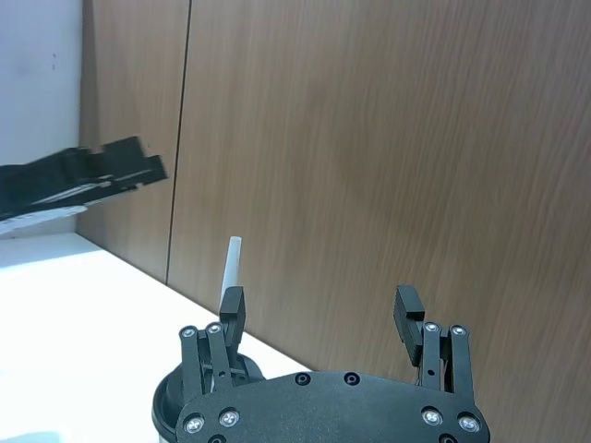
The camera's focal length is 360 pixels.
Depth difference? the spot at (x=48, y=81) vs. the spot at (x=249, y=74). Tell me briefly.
Estimated 25.1cm.

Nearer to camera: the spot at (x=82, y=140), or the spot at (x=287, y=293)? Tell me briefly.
It's the spot at (x=287, y=293).

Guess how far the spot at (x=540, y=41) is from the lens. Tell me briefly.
30.0cm, roughly.

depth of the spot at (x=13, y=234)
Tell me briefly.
It's about 76.8cm away.

